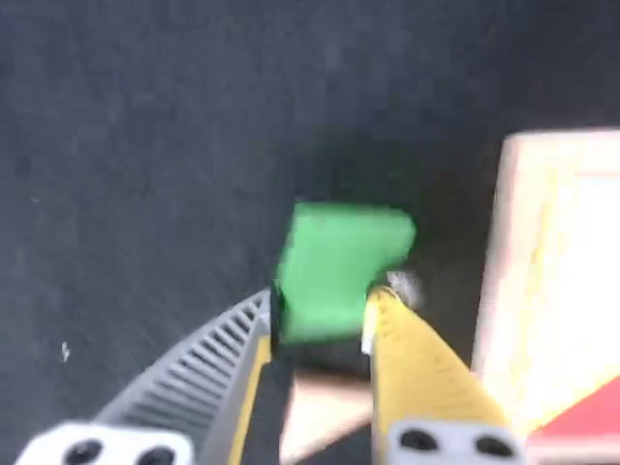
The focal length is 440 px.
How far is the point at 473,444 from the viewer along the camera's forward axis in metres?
0.07

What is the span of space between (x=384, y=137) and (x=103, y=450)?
0.301ft

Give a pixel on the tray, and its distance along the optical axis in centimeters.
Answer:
[513, 251], 12.6 centimeters

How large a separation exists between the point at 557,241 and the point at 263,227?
83mm

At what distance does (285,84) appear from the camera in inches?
4.33

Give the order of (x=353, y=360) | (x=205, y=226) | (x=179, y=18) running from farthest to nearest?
(x=353, y=360) > (x=205, y=226) > (x=179, y=18)

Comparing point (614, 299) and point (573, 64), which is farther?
point (614, 299)

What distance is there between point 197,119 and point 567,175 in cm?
9.8

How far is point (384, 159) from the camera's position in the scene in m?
0.12

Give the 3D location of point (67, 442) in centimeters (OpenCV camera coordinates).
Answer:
(-3.6, 3.4, 6.9)

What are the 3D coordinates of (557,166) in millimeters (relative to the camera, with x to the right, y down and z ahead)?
(67, -16, 116)

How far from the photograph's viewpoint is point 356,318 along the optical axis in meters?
0.13

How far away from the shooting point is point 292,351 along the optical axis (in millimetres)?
146

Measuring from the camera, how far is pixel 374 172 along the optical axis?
0.12m

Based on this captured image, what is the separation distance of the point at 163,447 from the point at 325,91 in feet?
0.28

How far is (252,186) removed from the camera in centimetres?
12.1

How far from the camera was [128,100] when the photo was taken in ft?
0.37

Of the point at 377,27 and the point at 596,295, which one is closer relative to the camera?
the point at 377,27
